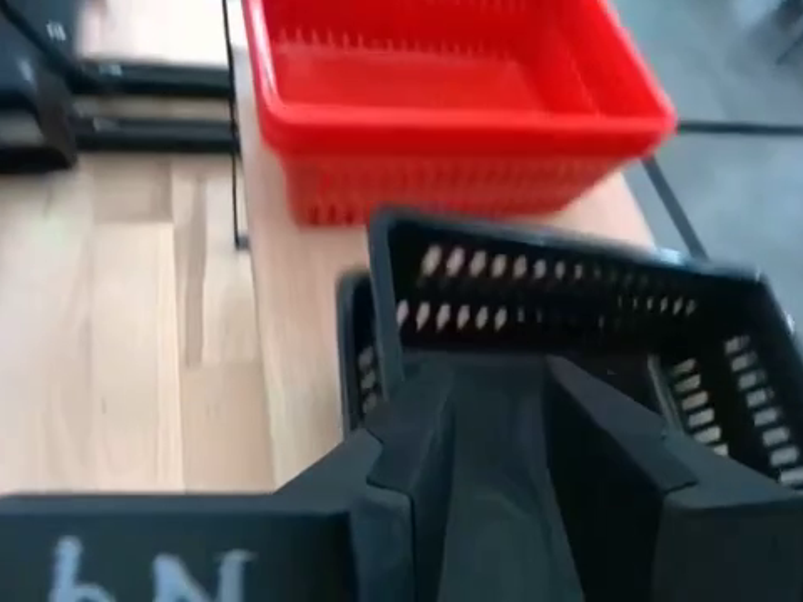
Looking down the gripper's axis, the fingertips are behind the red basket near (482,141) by 11.1 cm.
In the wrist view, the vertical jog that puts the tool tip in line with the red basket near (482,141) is 4.2 cm up.
